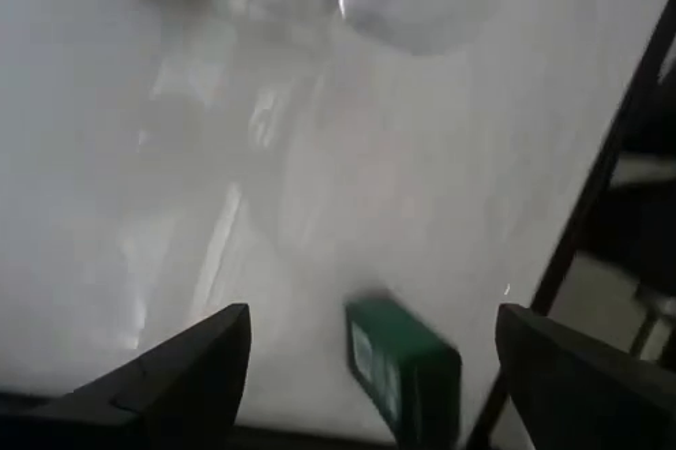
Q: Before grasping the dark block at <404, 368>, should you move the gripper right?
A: Yes
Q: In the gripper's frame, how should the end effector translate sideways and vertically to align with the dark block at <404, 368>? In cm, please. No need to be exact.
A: Right: 2 cm; down: 7 cm
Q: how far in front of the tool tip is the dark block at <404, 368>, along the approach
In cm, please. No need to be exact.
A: About 9 cm
